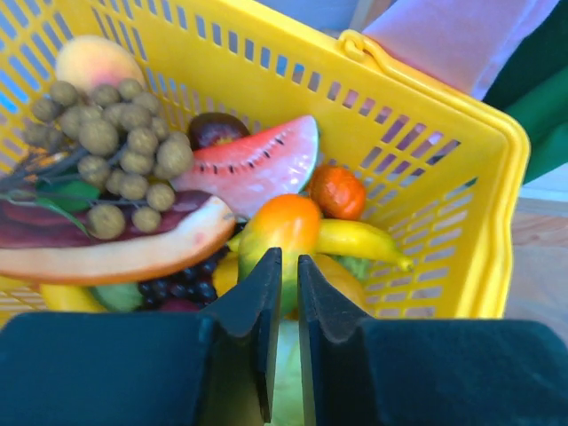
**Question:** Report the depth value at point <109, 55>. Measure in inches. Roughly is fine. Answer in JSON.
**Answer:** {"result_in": 13}

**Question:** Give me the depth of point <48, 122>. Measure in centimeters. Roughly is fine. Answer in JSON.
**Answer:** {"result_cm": 31}

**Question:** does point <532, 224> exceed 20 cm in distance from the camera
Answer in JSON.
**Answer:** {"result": true}

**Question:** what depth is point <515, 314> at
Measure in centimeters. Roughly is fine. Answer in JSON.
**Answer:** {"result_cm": 46}

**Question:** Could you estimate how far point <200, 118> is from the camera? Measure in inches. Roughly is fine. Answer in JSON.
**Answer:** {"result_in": 14}

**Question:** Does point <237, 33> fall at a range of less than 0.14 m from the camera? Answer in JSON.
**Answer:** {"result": false}

